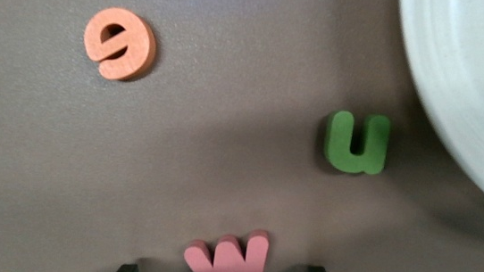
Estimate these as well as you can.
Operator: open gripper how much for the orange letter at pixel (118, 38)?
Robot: 0.025 meters
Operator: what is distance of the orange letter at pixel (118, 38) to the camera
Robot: 0.131 meters
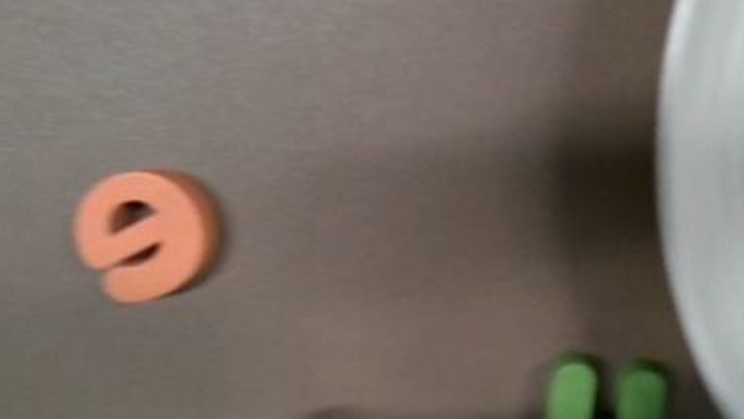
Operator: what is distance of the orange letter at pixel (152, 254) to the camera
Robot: 0.158 meters
